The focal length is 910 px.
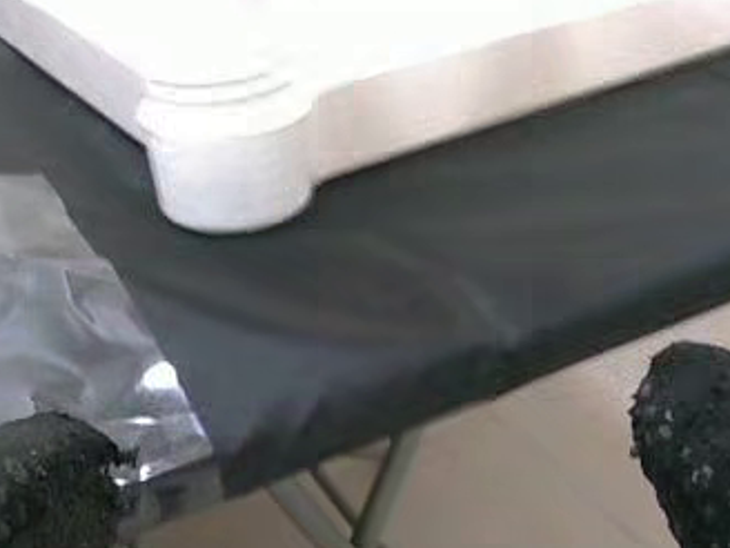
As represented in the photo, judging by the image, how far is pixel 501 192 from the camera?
0.33 meters

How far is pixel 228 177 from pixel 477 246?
0.08 meters

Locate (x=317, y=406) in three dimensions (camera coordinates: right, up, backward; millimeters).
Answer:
(-12, -34, -231)

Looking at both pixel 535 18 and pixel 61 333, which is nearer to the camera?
pixel 61 333

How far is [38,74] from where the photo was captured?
0.44 metres

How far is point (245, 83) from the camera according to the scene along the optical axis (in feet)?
0.96

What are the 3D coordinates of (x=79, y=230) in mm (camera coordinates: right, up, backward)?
(-97, 15, -306)

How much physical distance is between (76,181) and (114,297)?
0.09 m

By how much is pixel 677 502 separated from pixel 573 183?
0.828 feet

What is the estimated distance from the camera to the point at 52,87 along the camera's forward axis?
427 millimetres

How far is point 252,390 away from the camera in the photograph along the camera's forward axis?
233 mm

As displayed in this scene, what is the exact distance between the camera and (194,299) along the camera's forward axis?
0.27 m

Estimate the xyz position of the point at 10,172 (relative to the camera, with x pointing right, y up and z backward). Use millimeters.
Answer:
(-137, 39, -348)

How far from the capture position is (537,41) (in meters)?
0.38

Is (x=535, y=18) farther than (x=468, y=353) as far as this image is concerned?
Yes

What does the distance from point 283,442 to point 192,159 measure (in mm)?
110

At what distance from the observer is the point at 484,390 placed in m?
0.25

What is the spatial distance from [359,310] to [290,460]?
54 mm

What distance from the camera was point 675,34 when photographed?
0.43 meters

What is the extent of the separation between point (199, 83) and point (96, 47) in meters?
0.11
